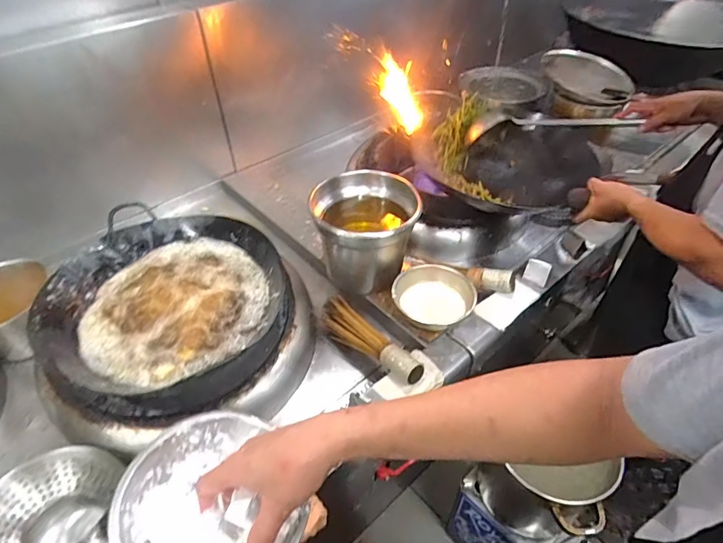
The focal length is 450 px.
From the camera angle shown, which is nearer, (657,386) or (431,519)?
(657,386)

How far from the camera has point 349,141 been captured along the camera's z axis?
61.46 inches

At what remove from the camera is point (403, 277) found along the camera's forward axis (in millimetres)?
952

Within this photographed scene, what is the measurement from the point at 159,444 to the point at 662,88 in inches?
73.09

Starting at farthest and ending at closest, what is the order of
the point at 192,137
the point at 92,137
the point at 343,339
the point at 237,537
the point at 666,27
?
the point at 666,27
the point at 192,137
the point at 92,137
the point at 343,339
the point at 237,537

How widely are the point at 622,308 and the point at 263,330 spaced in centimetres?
141.7

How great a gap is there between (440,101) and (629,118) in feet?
2.24

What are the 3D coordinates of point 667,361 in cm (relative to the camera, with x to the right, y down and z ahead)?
(22.4, 6.6, 33.1)

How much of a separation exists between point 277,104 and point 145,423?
42.39 inches

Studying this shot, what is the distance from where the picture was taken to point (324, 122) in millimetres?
1537

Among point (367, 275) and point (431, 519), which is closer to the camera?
point (367, 275)

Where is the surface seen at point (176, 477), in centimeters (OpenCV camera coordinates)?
(-19.1, 21.2, 46.8)

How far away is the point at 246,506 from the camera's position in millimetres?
425

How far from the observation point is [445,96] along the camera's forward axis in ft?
5.00

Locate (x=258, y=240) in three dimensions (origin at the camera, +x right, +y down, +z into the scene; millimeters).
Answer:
(-215, -66, 944)

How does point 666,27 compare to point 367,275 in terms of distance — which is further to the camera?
point 666,27

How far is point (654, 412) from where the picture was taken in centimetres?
33.2

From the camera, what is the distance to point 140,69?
108.9 centimetres

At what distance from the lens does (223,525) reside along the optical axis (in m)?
0.42

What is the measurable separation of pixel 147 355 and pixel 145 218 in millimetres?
349

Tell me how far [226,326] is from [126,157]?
24.95 inches

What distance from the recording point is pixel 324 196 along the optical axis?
95.9 centimetres

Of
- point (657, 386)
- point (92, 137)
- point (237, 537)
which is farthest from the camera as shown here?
point (92, 137)
